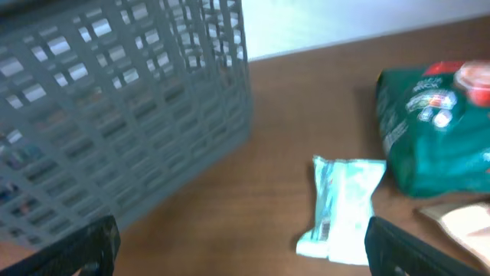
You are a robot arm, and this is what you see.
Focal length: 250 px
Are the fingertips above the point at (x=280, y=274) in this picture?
Yes.

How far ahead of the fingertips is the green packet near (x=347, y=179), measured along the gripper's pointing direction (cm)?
Around 15.9 centimetres forward.

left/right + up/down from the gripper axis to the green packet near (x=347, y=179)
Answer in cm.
Go 11.5 centimetres right and 8.4 centimetres down.

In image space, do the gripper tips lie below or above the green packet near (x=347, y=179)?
The gripper tips appear below the green packet near (x=347, y=179) in the image.

